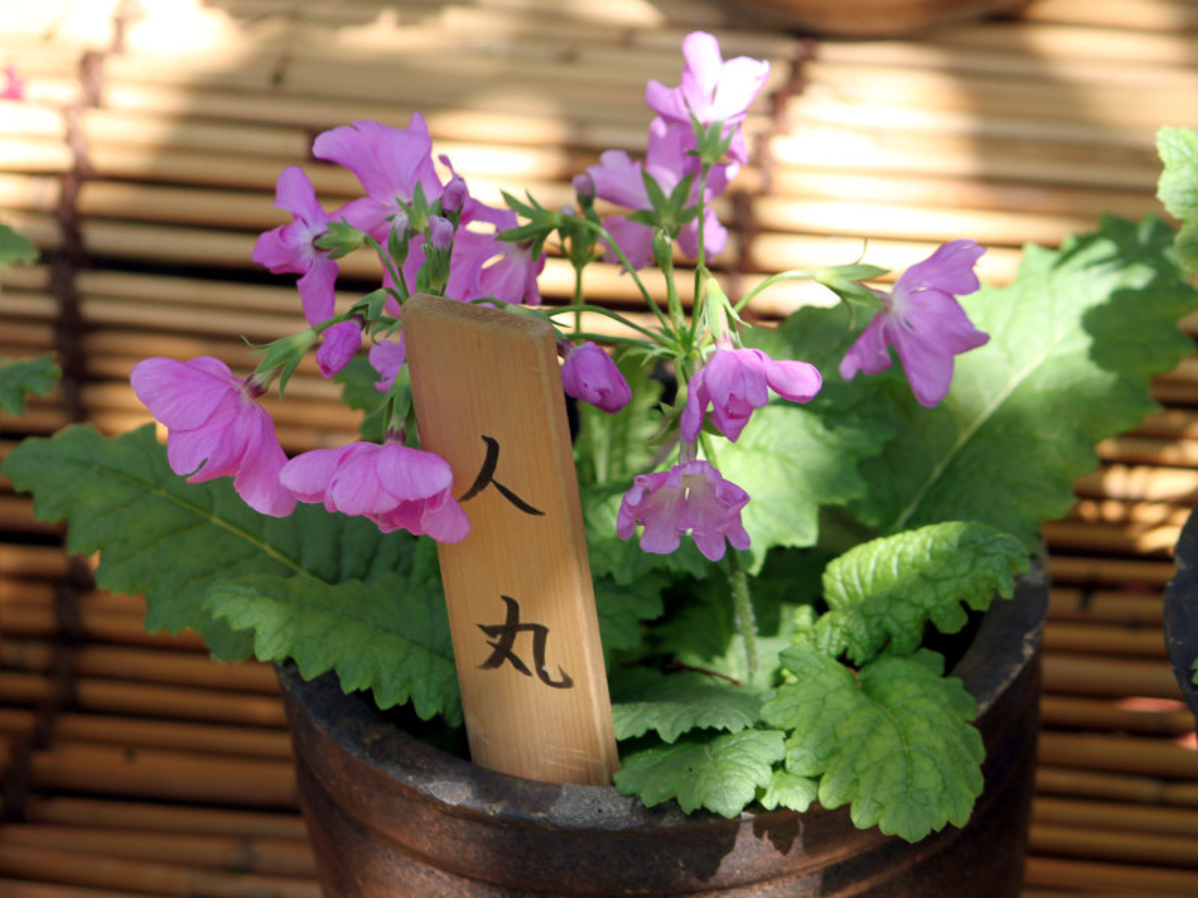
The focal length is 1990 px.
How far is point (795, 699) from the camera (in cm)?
38.1
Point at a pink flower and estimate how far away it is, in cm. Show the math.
Location: (382, 487)
Opposite edges: (283, 466), (464, 512)
Span in the image = √((464 - 283)² + (512 - 466)²) = 187 px
Actual span ≈ 3.2 cm
Distance from the camera = focal length × actual span / span in the image = 1990 × 3.2 / 187 = 34.1 cm
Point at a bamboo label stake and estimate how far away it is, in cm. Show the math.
Location: (511, 542)
Opposite edges: (466, 304), (556, 780)
Span in the image = √((556 - 466)² + (780 - 304)²) = 484 px
Actual span ≈ 8.9 cm
Distance from the camera = focal length × actual span / span in the image = 1990 × 8.9 / 484 = 36.6 cm
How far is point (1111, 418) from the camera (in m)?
0.46
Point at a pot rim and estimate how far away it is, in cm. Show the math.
Location: (605, 802)
Opposite edges: (294, 731), (1031, 659)
Span in the image = √((1031 - 294)² + (731 - 659)²) = 741 px
Actual span ≈ 14.2 cm
Distance from the camera = focal length × actual span / span in the image = 1990 × 14.2 / 741 = 38.1 cm
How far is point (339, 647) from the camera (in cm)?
39.0
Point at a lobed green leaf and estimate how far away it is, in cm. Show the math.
Location: (914, 587)
Opposite edges: (815, 627), (1022, 544)
Span in the image = √((1022 - 815)² + (627 - 544)²) = 223 px
Actual span ≈ 4.5 cm
Distance from the camera = focal length × actual span / span in the image = 1990 × 4.5 / 223 = 40.2 cm
